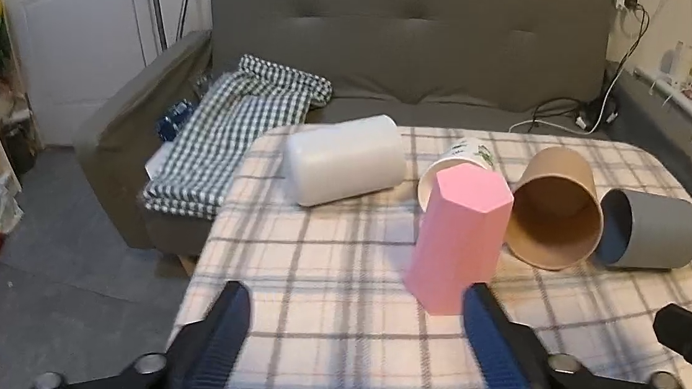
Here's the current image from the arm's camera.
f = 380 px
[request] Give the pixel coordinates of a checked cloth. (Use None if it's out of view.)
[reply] (240,131)
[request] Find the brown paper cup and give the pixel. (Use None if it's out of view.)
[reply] (555,208)
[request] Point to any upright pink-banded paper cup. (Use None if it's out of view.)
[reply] None
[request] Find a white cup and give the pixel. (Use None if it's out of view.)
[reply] (345,158)
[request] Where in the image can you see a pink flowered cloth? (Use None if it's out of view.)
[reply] None
